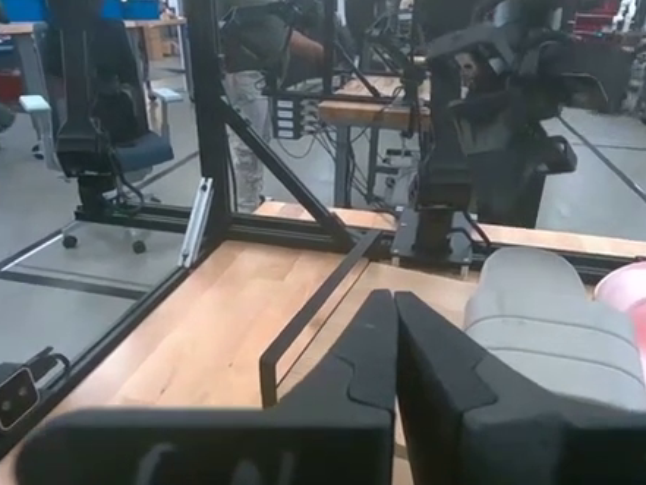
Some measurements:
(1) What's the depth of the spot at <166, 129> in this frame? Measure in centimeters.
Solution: The camera is 288 cm from the spot at <166, 129>.
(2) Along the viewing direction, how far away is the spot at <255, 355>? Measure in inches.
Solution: The camera is 22 in from the spot at <255, 355>.
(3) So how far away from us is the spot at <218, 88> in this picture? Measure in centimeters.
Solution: It's about 72 cm away.
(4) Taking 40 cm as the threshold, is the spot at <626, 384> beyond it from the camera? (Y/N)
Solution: N.
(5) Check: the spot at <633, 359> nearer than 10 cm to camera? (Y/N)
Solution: N.
